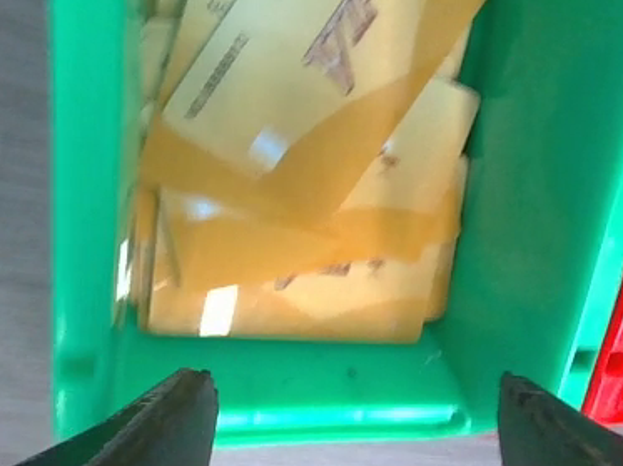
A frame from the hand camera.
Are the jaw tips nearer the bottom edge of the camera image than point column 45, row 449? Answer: No
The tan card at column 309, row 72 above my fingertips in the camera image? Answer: Yes
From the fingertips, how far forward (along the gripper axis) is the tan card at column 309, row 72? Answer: Around 3.1in
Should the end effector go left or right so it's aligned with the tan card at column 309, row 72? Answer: Left
